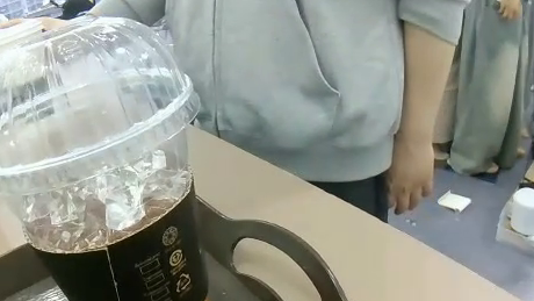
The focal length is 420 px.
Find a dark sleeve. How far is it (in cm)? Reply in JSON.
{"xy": [138, 278], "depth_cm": 15.9}
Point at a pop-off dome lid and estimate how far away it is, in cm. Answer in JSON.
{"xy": [80, 91], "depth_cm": 12.4}
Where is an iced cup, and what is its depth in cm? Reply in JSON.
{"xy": [120, 208], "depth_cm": 14.2}
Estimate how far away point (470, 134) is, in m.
1.670
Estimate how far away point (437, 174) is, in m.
1.866
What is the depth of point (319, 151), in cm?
53.3
